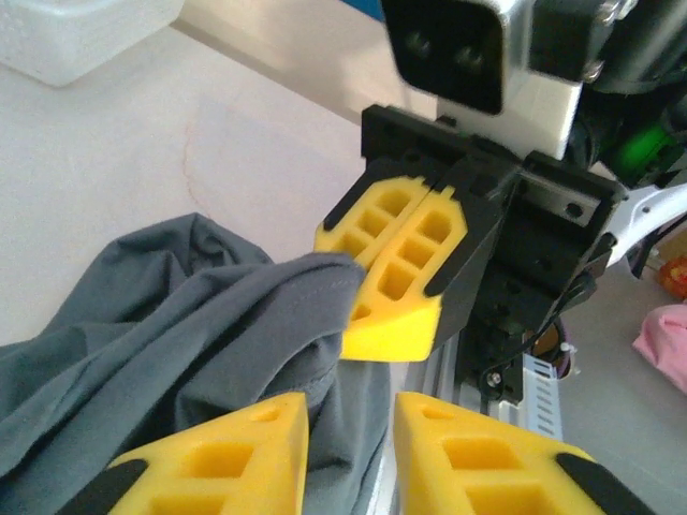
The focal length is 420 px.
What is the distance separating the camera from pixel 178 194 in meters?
0.42

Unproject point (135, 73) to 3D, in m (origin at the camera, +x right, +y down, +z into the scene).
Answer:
(-0.259, -0.228, 0.519)

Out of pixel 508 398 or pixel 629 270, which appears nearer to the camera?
pixel 508 398

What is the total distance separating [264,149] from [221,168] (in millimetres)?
72

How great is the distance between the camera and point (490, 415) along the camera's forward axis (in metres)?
0.38

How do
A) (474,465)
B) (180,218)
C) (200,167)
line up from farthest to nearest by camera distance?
(200,167) > (180,218) > (474,465)

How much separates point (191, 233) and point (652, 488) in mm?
484

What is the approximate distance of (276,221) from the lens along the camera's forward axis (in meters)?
0.45

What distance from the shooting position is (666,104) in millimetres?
197

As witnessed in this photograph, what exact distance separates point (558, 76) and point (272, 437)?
11.9cm

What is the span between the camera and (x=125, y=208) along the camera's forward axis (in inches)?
15.11

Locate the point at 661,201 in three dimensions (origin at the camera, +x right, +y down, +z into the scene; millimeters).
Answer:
(257, -45, 338)

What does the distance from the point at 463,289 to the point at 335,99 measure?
0.62 metres

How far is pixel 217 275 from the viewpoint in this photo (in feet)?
0.48

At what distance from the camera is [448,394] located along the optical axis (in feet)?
1.24

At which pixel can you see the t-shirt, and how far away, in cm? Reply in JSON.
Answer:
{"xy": [162, 323], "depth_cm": 13.0}

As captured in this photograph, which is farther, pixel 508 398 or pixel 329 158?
pixel 329 158

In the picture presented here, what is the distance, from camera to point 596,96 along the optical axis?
0.20m
